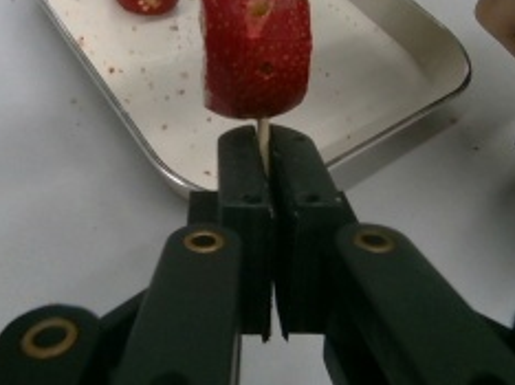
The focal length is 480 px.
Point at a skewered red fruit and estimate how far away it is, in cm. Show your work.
Location: (254, 18)
Endpoints: (206, 44), (312, 38)
Span in pixels = sqrt((312 - 206)^2 + (44 - 38)^2) = 106 px
True span: about 1.9 cm
Depth = focal length * true span / span in pixels = 480 * 1.9 / 106 = 8.6 cm
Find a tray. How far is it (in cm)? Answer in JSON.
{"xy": [390, 67], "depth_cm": 21.3}
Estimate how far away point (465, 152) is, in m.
0.192
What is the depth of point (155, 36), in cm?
19.5
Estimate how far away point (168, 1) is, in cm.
19.8
